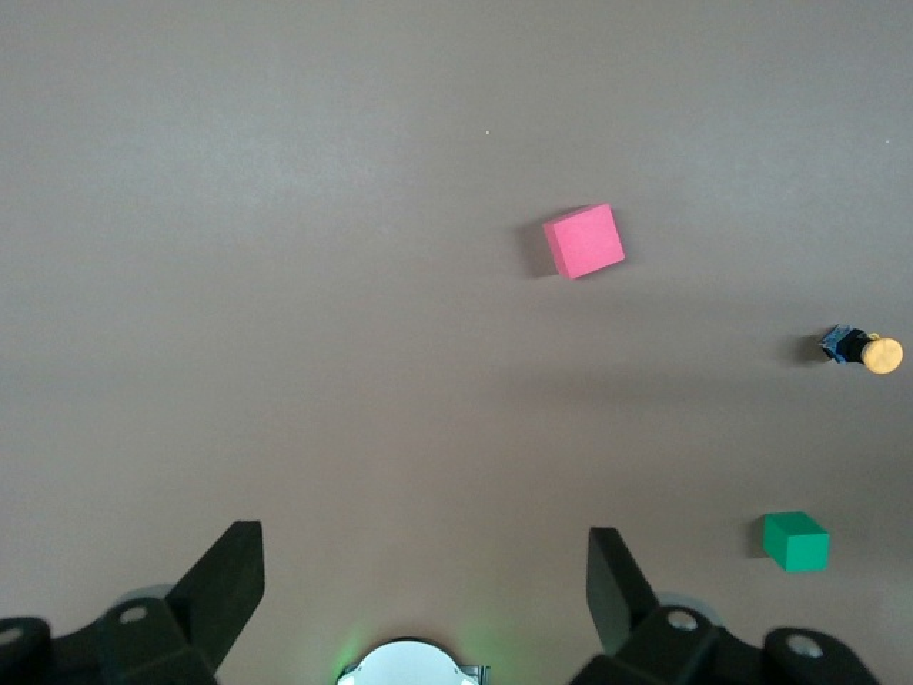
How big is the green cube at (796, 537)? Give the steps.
Actual size ≈ 6.9 cm
Opposite edges: (796, 513), (796, 571)
Apparent size = 571 - 513 = 58 px
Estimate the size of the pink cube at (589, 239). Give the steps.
Actual size ≈ 6.5 cm
Opposite edges: (553, 252), (615, 231)
Apparent size = √((615 - 553)² + (252 - 231)²) = 65 px
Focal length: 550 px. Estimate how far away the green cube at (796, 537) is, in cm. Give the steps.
Depth = focal length × actual size / apparent size = 550 × 6.9 / 58 = 65.4 cm
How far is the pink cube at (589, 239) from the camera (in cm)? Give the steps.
Depth = focal length × actual size / apparent size = 550 × 6.5 / 65 = 55.0 cm
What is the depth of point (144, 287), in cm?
61.5
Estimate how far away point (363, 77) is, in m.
0.571
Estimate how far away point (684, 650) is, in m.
0.096
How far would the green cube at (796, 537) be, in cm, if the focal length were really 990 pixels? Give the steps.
Depth = focal length × actual size / apparent size = 990 × 6.9 / 58 = 117.8 cm
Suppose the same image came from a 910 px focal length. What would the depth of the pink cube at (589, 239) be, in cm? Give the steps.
Depth = focal length × actual size / apparent size = 910 × 6.5 / 65 = 91.0 cm
